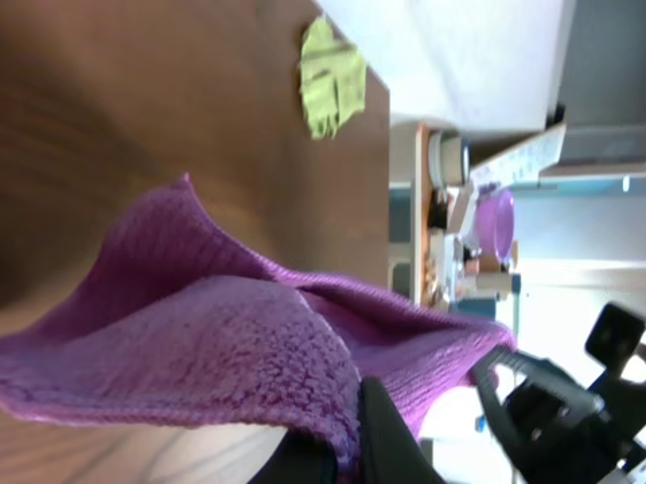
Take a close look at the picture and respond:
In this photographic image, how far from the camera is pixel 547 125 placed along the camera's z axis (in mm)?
1346

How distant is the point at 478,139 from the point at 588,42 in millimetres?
591

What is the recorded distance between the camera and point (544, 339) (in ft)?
10.344

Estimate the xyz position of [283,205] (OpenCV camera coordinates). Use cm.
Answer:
(-5.2, -5.0, 58.9)

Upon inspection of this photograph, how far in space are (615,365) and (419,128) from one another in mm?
1122

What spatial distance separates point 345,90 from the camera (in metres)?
0.675

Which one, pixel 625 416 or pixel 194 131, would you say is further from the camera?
pixel 194 131

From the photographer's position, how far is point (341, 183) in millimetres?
770

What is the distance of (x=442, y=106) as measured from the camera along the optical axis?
116.8 cm

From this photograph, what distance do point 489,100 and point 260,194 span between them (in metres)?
0.838

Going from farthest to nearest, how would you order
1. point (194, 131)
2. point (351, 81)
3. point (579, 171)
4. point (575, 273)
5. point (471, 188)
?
1. point (575, 273)
2. point (579, 171)
3. point (471, 188)
4. point (351, 81)
5. point (194, 131)

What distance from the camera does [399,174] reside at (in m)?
1.334

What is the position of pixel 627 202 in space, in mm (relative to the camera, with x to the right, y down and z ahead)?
(2059, -269, 2828)

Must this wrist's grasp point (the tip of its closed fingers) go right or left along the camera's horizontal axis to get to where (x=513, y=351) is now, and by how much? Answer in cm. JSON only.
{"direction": "right", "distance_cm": 11.3}

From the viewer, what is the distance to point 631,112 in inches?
50.50

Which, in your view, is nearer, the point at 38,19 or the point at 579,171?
the point at 38,19

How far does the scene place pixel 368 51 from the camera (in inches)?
34.15

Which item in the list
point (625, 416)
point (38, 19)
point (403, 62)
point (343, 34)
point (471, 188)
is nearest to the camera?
point (625, 416)

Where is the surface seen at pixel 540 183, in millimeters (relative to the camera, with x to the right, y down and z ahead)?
(1187, -320, 2321)

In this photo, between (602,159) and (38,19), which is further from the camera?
(602,159)

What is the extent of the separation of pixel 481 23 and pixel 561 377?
702mm

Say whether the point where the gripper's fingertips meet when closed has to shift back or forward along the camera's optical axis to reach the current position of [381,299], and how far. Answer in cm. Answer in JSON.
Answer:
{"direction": "forward", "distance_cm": 16.0}

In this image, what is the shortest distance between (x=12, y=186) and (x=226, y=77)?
0.837ft

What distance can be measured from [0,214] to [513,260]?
93.32 inches

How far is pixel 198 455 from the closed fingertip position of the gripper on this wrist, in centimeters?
41.1

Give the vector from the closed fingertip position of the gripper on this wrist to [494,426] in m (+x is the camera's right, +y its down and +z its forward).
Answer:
(0.100, 0.079, 0.164)

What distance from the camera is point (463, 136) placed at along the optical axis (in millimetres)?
1445
